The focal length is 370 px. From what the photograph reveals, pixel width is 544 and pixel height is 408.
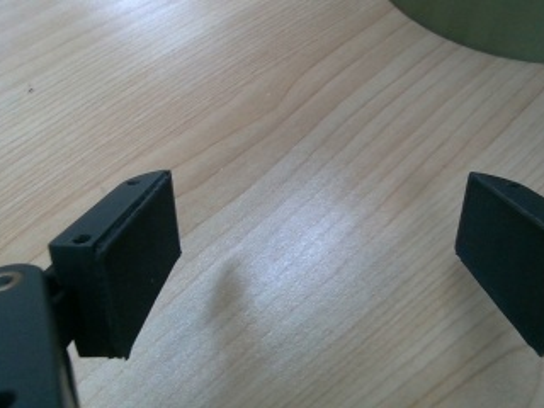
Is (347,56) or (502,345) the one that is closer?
(502,345)

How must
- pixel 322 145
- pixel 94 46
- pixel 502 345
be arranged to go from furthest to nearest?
pixel 94 46
pixel 322 145
pixel 502 345

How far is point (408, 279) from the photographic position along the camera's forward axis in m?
0.116

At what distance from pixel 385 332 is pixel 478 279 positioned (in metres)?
0.032

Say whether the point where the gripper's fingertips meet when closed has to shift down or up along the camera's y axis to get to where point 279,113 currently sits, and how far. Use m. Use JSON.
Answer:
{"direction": "up", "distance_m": 0.033}

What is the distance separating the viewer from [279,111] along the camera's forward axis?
151 millimetres

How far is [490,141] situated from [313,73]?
7.6cm

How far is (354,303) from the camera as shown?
11.6cm

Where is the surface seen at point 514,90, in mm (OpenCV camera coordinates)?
(97, -45, 140)

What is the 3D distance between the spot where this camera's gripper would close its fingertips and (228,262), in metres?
0.042

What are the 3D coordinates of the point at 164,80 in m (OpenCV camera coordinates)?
(-0.048, -0.055, 0.167)

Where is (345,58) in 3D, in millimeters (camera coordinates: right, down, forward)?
(32, -63, 158)

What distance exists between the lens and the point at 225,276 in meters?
0.126

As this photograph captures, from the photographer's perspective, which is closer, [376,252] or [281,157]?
[376,252]

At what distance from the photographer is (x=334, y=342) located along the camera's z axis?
11.2cm

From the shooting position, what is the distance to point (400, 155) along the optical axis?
0.135 m

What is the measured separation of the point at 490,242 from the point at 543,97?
0.089 metres

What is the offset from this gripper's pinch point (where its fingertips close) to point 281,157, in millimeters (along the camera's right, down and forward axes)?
(-8, -13, 35)

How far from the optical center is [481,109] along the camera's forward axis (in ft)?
0.453

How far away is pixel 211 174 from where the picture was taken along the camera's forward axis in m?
0.143

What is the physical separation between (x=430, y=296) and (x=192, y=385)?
0.078 m

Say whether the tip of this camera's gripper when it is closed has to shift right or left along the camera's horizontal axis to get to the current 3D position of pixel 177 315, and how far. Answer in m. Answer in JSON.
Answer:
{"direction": "left", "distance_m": 0.043}

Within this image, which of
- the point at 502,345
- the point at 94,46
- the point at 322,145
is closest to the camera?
the point at 502,345

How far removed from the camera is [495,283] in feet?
0.279

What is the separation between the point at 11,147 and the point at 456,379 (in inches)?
7.46

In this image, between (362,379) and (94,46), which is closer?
(362,379)

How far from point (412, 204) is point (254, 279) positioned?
2.38 inches
